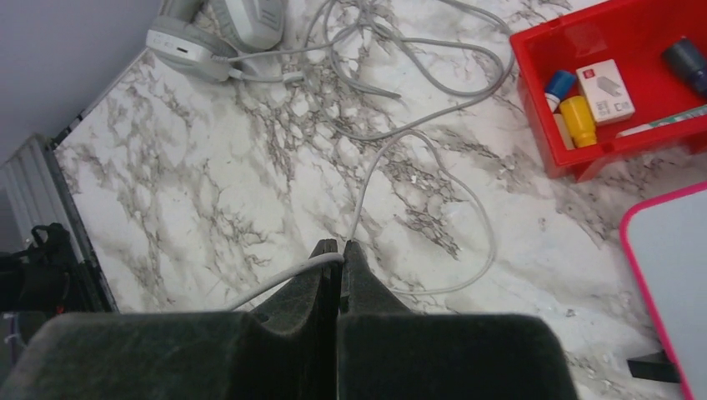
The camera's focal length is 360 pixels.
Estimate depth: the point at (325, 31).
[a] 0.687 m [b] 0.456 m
[b]
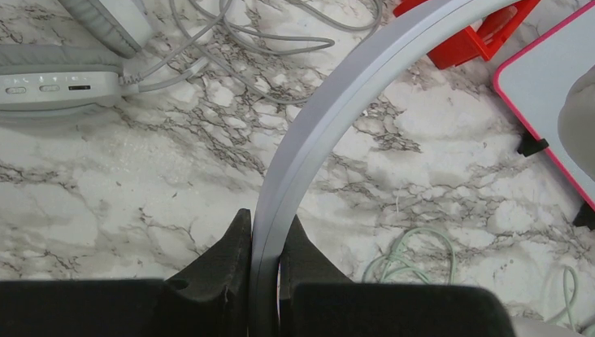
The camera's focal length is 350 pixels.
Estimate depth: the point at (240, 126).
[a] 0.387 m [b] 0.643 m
[a]
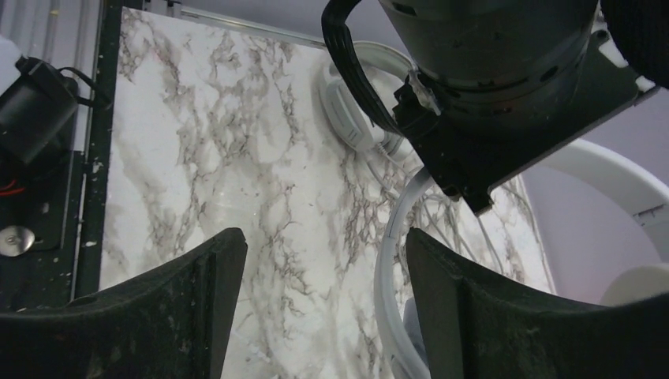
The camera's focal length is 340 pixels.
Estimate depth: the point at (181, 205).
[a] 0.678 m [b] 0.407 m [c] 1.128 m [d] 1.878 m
[b]
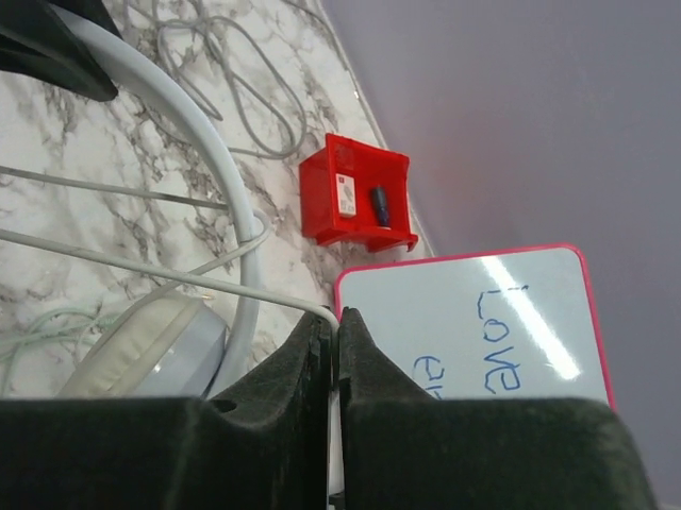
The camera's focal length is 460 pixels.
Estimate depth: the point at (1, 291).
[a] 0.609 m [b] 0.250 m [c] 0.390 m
[c]
